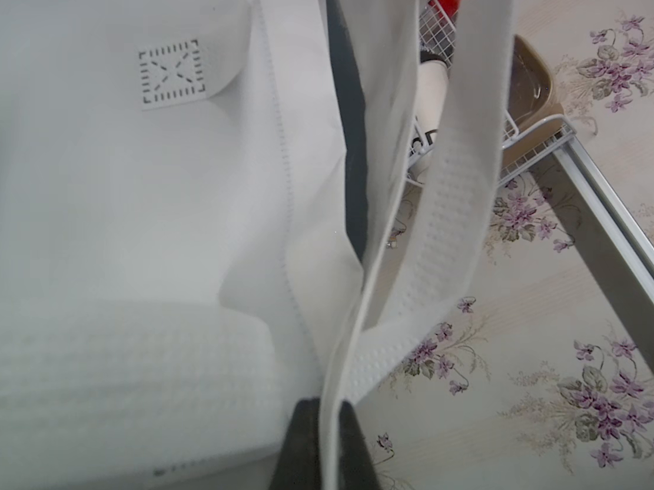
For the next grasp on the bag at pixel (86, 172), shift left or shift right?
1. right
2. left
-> 2. left
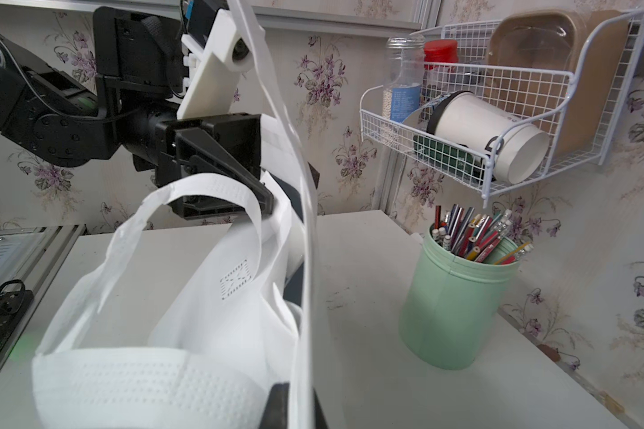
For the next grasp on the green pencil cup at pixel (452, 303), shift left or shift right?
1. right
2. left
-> 1. right
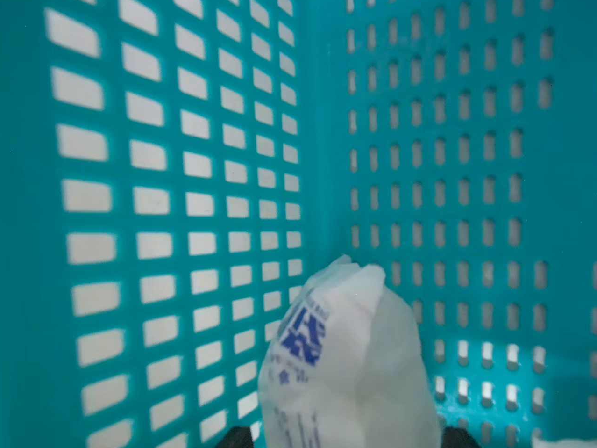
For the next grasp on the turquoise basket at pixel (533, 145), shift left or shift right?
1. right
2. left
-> 1. right
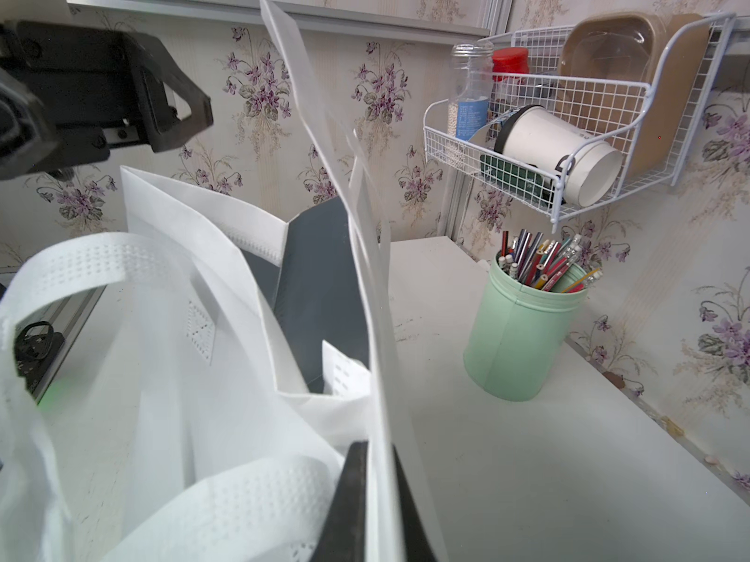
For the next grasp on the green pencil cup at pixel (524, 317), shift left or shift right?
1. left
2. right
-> 2. right
